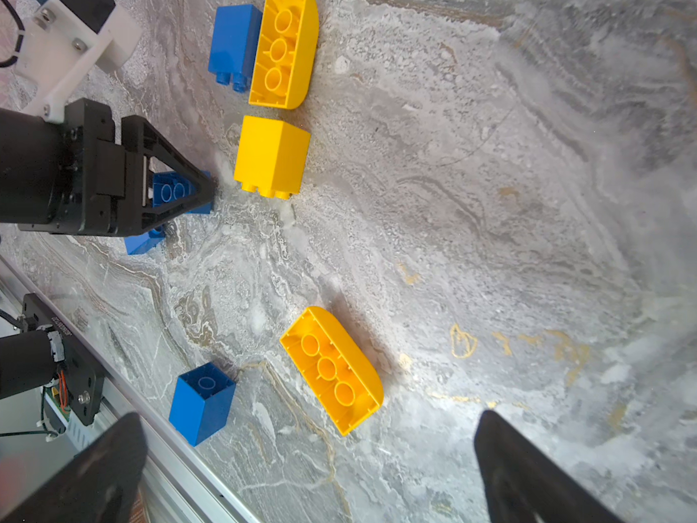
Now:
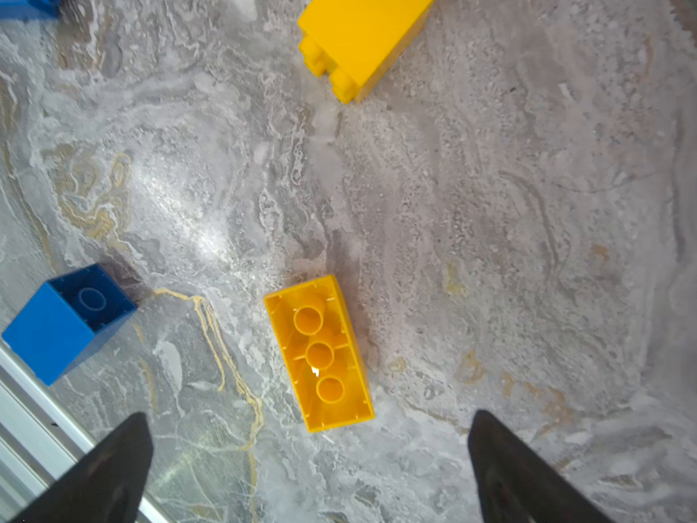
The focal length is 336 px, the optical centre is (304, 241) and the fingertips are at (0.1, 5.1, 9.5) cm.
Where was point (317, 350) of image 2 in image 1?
[325, 365]
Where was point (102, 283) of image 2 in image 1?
[213, 373]
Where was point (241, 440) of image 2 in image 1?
[325, 472]
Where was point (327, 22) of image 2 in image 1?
[245, 170]
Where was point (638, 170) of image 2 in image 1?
[495, 118]
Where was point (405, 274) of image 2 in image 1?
[374, 285]
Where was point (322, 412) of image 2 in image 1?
[345, 414]
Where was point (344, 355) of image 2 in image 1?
[342, 362]
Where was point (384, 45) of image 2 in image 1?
[271, 163]
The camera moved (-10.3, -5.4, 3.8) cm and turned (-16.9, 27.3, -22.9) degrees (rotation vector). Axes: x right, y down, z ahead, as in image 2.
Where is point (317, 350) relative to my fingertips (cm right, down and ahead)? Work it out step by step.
Same point in image 1: (325, 365)
Lens distortion: small
Without the rotation = (325, 365) rotated by (16.9, -27.3, 22.9) degrees = (129, 234)
Parallax in x = 129 - 317 = -188 px
Pixels from centre = 129 - 304 = -175 px
Depth = (focal length × move right - pixels from centre × move ahead) / parallax = (336 × (-10.3) - (-175) × 3.8) / (-188) = (-3460.8 - (-665)) / (-188) = -2795.8 / (-188) = 14.9 cm
Right of the camera ≈ 0.6 cm
Down from the camera ≈ 4.5 cm
From the fingertips = (right, down, depth) - fingertips = (0.6, 4.5, 14.9) - (0.1, 5.1, 9.5) = (0.5, -0.6, 5.4) cm
Between the fingers? no
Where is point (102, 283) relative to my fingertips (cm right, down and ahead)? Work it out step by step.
Same point in image 1: (213, 373)
Lens distortion: small
Without the rotation = (213, 373) rotated by (16.9, -27.3, 22.9) degrees = (-27, 199)
Parallax in x = -27 - 102 = -129 px
Pixels from centre = -27 - 304 = -331 px
Depth = (focal length × move right - pixels from centre × move ahead) / parallax = (336 × (-10.3) - (-331) × 3.8) / (-129) = (-3460.8 - (-1257.8)) / (-129) = -2203 / (-129) = 17.1 cm
Right of the camera = (x - centre x) × depth / focal length = (102 - 304) × 17.1 / 336 = -10.3 cm
Down from the camera = (y - centre y) × depth / focal length = (283 - 241) × 17.1 / 336 = 2.1 cm
From the fingertips = (right, down, depth) - fingertips = (-10.3, 2.1, 17.1) - (0.1, 5.1, 9.5) = (-10.4, -3.0, 7.6) cm
Between the fingers? no
